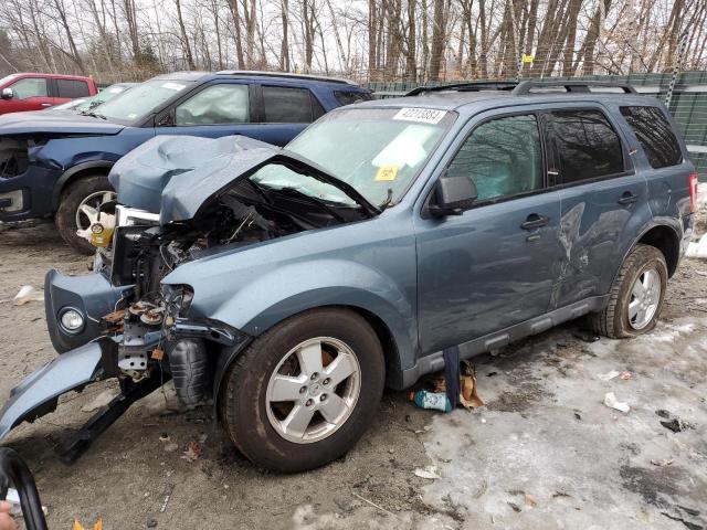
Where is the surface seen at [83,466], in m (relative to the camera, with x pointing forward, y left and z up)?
(2.53, 1.35, -1.01)

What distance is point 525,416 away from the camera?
3023 millimetres

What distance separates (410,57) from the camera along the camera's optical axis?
17.8 metres

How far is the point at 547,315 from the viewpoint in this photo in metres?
3.36

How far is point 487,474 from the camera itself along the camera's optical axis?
2.53m

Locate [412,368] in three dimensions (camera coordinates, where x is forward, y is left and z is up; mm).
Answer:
(2727, -318, -556)

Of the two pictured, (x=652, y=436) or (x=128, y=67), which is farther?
(x=128, y=67)

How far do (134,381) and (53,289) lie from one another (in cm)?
82

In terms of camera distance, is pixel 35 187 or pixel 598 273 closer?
pixel 598 273

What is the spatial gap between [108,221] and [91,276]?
52 centimetres

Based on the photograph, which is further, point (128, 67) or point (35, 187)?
point (128, 67)

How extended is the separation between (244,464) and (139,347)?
0.80 m

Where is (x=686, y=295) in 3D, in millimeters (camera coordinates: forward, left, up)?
(5074, -3339, -305)

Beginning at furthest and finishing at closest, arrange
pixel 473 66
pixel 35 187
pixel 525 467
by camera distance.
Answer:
pixel 473 66 → pixel 35 187 → pixel 525 467

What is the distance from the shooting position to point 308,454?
2.46 metres

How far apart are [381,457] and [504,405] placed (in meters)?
0.94

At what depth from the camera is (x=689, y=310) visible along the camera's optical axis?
4680 mm

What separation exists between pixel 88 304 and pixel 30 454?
81cm

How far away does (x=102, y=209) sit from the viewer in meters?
4.70

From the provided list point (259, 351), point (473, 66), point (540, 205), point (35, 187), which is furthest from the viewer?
point (473, 66)

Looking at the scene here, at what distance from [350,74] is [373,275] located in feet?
62.4

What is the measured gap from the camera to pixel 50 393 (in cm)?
222

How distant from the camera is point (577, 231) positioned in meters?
3.29
